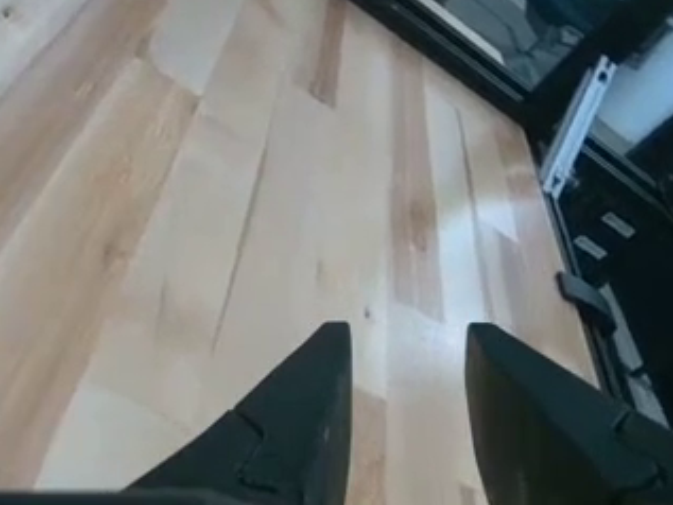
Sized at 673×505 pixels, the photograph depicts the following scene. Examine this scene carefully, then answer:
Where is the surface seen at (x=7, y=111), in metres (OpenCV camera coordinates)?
(-0.142, -0.061, 0.297)

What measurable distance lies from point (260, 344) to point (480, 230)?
258 millimetres

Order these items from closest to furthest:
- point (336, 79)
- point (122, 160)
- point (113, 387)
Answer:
point (113, 387) < point (122, 160) < point (336, 79)

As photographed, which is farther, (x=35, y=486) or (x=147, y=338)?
(x=147, y=338)

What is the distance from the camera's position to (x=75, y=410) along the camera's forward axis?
23.2 centimetres

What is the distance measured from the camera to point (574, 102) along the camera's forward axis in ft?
2.21

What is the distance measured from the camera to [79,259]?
272 millimetres

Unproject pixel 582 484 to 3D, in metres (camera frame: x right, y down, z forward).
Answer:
(0.024, 0.022, 0.066)

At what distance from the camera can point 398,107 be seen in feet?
1.84

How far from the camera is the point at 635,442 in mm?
67

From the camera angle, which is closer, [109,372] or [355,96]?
[109,372]

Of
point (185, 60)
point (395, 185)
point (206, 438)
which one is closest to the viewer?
point (206, 438)

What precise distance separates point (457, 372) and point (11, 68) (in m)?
0.27

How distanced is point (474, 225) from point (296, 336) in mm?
232

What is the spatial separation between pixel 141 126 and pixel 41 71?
0.05 meters

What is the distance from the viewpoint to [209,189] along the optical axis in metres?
0.35

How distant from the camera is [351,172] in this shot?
1.465ft

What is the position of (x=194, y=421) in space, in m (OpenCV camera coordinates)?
(-0.053, 0.063, 0.258)

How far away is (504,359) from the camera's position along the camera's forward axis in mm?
90

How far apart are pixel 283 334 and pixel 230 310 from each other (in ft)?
0.09

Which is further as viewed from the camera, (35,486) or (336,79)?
(336,79)

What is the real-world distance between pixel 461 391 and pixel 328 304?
0.09 metres

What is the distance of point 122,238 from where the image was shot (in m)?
0.29
